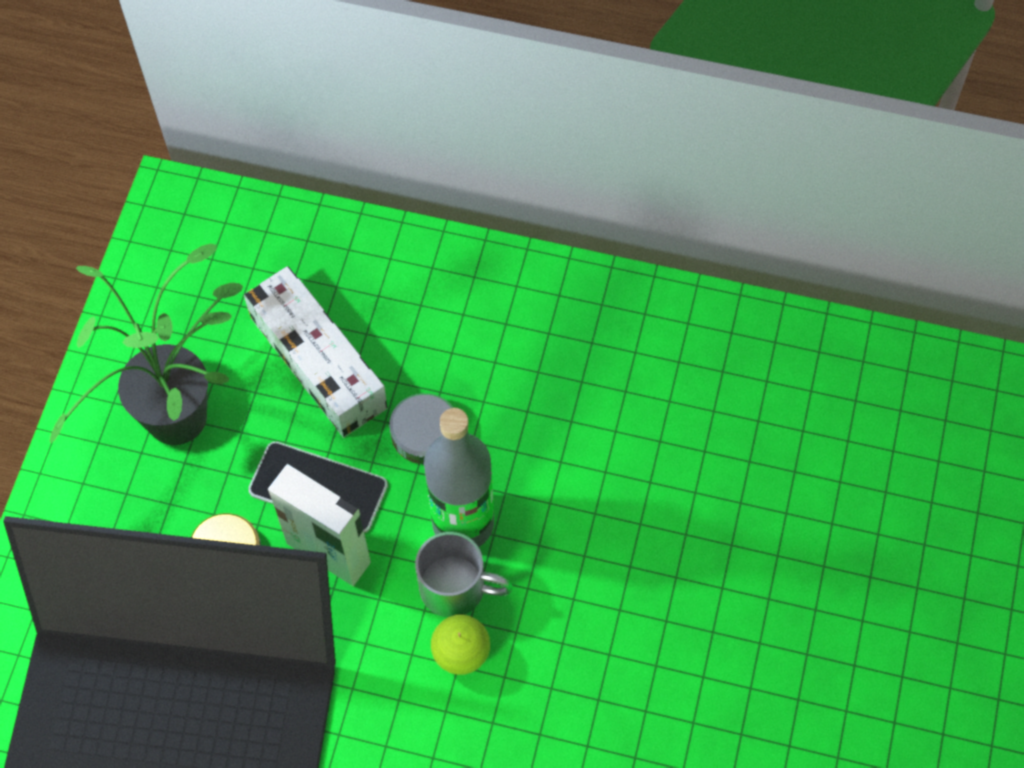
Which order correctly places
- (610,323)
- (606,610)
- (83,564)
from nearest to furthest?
1. (83,564)
2. (606,610)
3. (610,323)

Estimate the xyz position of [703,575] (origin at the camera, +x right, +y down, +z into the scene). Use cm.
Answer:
(23.1, 23.1, 227.4)

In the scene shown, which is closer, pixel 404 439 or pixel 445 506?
pixel 445 506

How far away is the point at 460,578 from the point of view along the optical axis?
2.272 metres

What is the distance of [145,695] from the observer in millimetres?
2205

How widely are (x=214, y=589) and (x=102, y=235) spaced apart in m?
1.485

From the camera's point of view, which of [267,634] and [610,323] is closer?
[267,634]

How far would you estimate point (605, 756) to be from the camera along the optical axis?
85.87 inches

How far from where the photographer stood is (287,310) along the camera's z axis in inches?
92.85

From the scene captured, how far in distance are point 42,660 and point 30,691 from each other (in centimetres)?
3.9

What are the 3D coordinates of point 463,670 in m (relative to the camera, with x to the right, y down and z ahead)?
(-0.056, 0.332, 2.186)

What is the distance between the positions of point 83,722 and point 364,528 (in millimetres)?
399

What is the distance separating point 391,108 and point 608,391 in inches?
18.03

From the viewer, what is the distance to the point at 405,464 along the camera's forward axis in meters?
2.340

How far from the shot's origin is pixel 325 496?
6.993ft

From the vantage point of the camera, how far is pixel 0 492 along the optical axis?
3242mm

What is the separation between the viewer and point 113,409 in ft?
7.798
